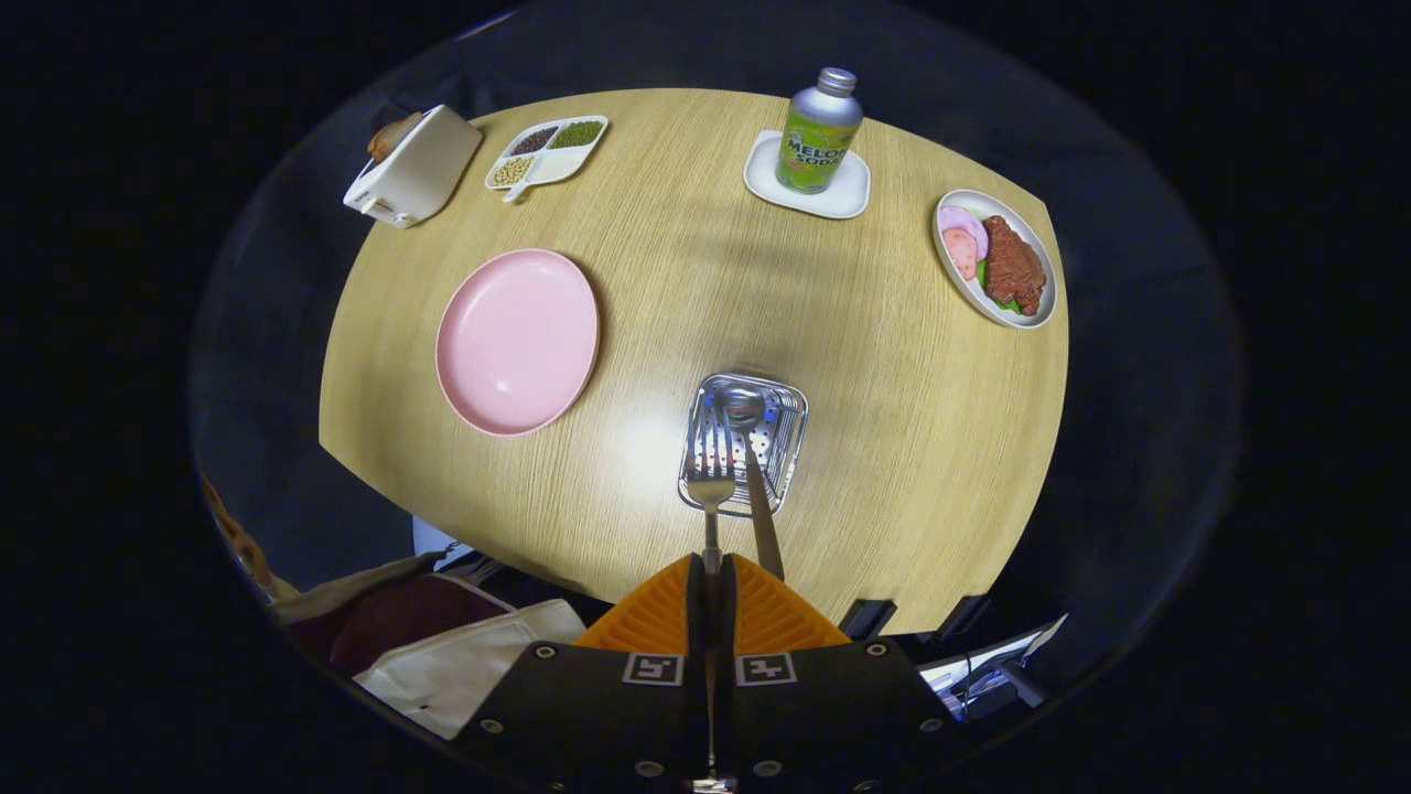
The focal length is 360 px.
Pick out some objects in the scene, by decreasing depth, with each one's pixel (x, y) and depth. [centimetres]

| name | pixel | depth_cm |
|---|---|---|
| pink plate | [517, 341] | 31.8 |
| white divided dish | [549, 165] | 29.7 |
| white divided dish | [847, 195] | 29.4 |

